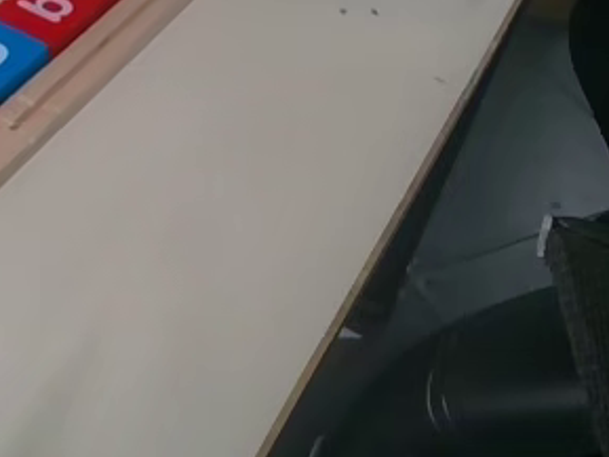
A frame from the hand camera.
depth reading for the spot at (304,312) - 25cm
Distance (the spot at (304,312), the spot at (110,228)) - 7cm
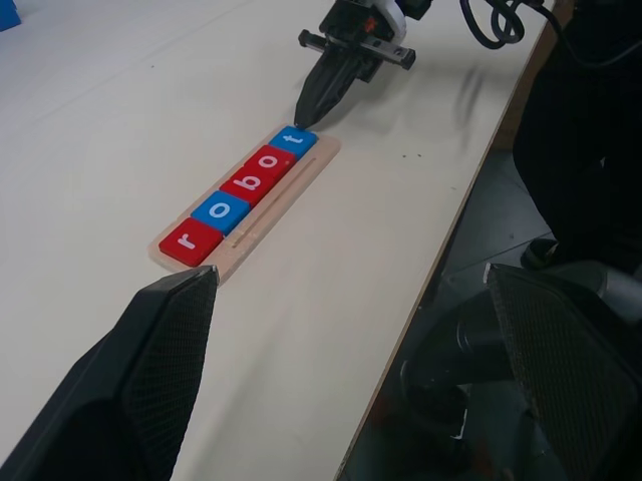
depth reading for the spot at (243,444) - 20cm
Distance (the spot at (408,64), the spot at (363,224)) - 14cm
